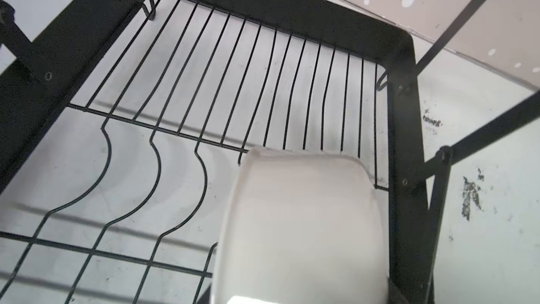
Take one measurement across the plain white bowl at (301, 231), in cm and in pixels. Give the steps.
True span ≈ 5.3 cm
Edge pixels: (215, 259), (388, 259)
Apparent span = 388 - 215 = 173 px
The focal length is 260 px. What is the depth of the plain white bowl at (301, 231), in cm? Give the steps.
Distance from the camera = focal length * true span / apparent span = 260 * 5.3 / 173 = 8.0 cm
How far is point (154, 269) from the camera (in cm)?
17.9
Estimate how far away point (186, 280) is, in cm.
18.1
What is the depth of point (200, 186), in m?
0.21
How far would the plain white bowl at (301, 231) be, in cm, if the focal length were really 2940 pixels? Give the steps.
Distance from the camera = focal length * true span / apparent span = 2940 * 5.3 / 173 = 90.1 cm
